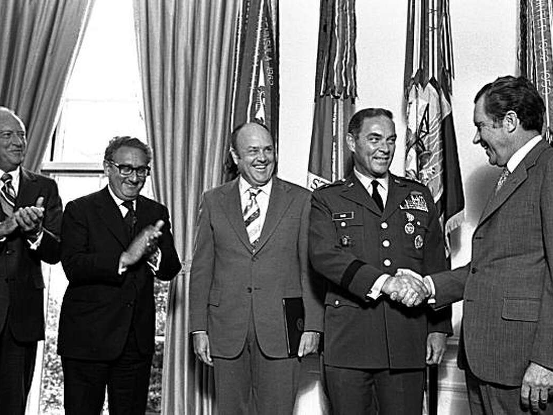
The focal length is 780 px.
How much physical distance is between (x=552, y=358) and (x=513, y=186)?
1.84 ft

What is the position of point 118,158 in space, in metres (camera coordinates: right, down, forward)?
(-0.68, -0.21, 3.34)

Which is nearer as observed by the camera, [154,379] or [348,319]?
[348,319]

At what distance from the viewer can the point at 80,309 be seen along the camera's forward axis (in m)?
3.22

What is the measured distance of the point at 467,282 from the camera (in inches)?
103

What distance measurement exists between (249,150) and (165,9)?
4.93 ft

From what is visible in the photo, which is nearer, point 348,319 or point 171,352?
point 348,319

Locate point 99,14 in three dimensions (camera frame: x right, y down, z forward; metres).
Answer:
(-1.08, -1.18, 4.76)

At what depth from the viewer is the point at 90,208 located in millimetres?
3331

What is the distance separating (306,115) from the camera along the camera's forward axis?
434 centimetres

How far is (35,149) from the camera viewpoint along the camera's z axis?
443 centimetres

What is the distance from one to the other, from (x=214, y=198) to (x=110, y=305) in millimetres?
638

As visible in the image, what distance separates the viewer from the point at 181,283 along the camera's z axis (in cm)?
411

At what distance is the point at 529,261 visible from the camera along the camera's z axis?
2.42m

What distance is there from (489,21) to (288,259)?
5.72 feet

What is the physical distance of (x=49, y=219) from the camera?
3.49 m

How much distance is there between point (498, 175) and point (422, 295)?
48.7 inches

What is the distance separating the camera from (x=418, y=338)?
2995 mm

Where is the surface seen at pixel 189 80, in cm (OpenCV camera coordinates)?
(-49, -71, 436)

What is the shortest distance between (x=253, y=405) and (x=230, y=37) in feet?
6.85

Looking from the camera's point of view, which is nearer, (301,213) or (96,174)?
(301,213)
